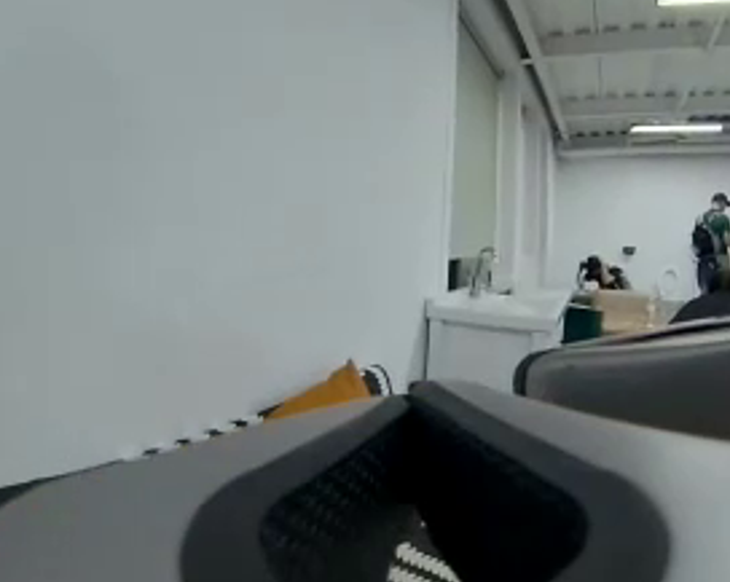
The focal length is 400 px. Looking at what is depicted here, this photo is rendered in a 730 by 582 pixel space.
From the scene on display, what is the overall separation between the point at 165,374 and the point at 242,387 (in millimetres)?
195

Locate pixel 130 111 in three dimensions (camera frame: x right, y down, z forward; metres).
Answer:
(-0.435, -0.309, 0.629)

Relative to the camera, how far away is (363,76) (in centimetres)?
115.8

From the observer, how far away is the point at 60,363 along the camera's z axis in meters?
0.601

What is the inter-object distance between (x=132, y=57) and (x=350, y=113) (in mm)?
661

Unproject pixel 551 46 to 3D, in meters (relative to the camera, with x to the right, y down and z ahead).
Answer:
(1.552, -1.950, 2.717)

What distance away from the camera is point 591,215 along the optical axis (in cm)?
428.0

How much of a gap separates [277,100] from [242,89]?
10.8cm

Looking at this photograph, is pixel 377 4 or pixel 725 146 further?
pixel 725 146

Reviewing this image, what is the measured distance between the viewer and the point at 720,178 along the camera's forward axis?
11.737 feet

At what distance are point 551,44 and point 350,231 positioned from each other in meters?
2.851

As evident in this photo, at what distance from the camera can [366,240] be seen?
126.0 centimetres

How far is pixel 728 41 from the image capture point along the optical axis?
6.707ft

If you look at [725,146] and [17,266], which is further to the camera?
[725,146]

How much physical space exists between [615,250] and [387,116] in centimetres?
402.8

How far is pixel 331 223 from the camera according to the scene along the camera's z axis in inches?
43.84

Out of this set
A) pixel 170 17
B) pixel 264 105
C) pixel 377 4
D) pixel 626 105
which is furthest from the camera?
pixel 626 105

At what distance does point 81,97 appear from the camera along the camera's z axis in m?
0.548

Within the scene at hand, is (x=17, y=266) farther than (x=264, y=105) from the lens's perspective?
No

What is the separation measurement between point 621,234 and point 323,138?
14.299 feet

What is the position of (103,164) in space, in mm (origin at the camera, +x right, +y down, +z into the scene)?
(-457, -199, 610)

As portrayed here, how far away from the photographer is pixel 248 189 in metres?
0.883

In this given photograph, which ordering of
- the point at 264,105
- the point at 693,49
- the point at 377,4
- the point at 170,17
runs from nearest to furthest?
the point at 170,17 < the point at 264,105 < the point at 377,4 < the point at 693,49
